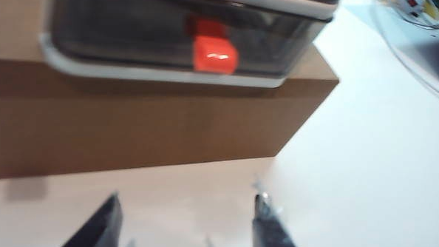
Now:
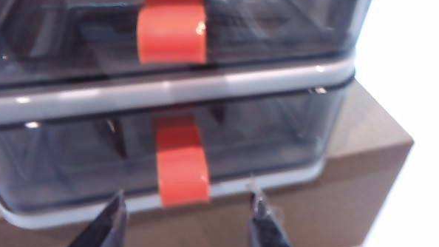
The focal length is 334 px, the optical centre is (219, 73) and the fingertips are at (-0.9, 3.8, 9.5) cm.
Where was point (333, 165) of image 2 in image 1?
[288, 84]
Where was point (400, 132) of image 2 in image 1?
[332, 74]
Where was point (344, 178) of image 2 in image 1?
[291, 95]
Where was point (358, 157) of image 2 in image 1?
[304, 82]
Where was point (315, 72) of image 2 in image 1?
[317, 6]
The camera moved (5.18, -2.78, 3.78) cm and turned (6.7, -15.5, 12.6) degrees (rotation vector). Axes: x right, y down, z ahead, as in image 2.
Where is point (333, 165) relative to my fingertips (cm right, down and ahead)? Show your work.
In image 1: (288, 84)
Lens distortion: small
With the camera's turn undone = (288, 84) rotated by (-6.7, 15.5, -12.6) degrees = (396, 99)
Parallax in y = 99 - 165 = -66 px
Pixels from centre = 99 - 73 = 26 px
Depth = (focal length * move down - pixels from centre * move ahead) / parallax = (334 * (-2.78) - 26 * 3.78) / (-66) = (-928.52 - 98.28) / (-66) = -1026.8 / (-66) = 15.6 cm
Right of the camera = (x - centre x) * depth / focal length = (333 - 219) * 15.6 / 334 = 5.3 cm
Down from the camera = (y - centre y) * depth / focal length = (165 - 73) * 15.6 / 334 = 4.3 cm
Offset = (right, down, depth) - fingertips = (5.3, 4.3, 15.6) - (-0.9, 3.8, 9.5) = (6.2, 0.5, 6.1) cm
Would closing now pinch that exact spot? no
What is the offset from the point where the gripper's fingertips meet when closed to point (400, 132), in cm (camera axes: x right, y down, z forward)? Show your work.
In image 1: (332, 74)
Lens distortion: small
With the camera's turn undone = (332, 74) rotated by (-6.7, 15.5, -12.6) degrees = (447, 77)
Parallax in y = 77 - 132 = -55 px
Pixels from centre = 77 - 73 = 4 px
Depth = (focal length * move down - pixels from centre * move ahead) / parallax = (334 * (-2.78) - 4 * 3.78) / (-55) = (-928.52 - 15.12) / (-55) = -943.64 / (-55) = 17.2 cm
Right of the camera = (x - centre x) * depth / focal length = (400 - 219) * 17.2 / 334 = 9.3 cm
Down from the camera = (y - centre y) * depth / focal length = (132 - 73) * 17.2 / 334 = 3.0 cm
Offset = (right, down, depth) - fingertips = (9.3, 3.0, 17.2) - (-0.9, 3.8, 9.5) = (10.2, -0.8, 7.7) cm
Would closing now pinch that exact spot? no
